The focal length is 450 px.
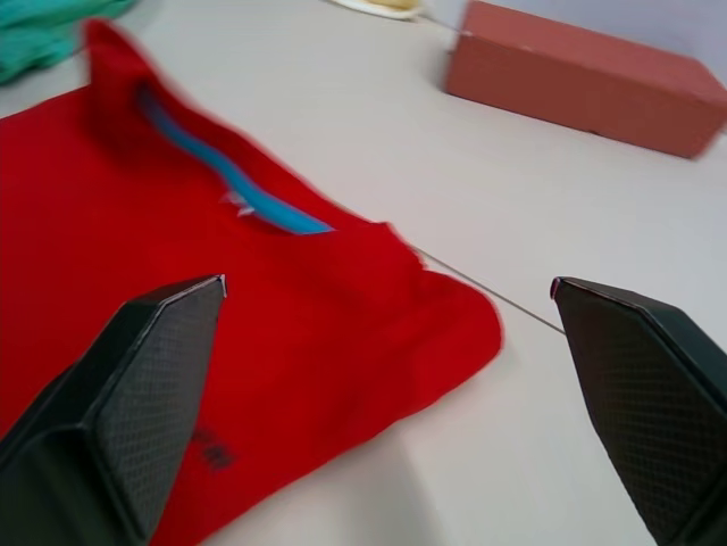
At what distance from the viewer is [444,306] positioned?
172mm

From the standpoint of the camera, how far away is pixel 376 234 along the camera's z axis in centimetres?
20.1

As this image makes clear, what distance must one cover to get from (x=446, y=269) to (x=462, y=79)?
0.756 feet

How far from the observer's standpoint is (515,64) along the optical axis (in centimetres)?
37.2

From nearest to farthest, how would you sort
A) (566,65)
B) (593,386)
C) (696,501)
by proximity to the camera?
1. (696,501)
2. (593,386)
3. (566,65)

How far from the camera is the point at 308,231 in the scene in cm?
19.7

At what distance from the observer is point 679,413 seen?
0.062 m

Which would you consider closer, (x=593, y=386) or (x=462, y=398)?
(x=593, y=386)

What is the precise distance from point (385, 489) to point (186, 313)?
92 millimetres

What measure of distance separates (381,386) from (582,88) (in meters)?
0.347

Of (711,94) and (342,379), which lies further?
(711,94)

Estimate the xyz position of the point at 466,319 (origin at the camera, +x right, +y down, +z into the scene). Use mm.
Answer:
(38, 18, 168)

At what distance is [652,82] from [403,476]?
38.5cm

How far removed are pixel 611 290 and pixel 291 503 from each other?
0.103 metres

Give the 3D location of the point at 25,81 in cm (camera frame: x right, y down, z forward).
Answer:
(-21.4, -11.8, 27.7)

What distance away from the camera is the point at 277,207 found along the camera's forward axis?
0.671ft

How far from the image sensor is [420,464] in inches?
5.75

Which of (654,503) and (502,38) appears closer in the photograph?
(654,503)

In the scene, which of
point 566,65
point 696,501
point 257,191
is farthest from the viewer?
point 566,65

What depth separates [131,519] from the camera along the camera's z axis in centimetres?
6.1

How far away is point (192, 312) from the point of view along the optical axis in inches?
3.21

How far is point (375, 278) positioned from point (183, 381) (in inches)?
4.49

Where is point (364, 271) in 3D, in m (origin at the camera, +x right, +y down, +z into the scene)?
(-0.001, 0.001, 0.186)
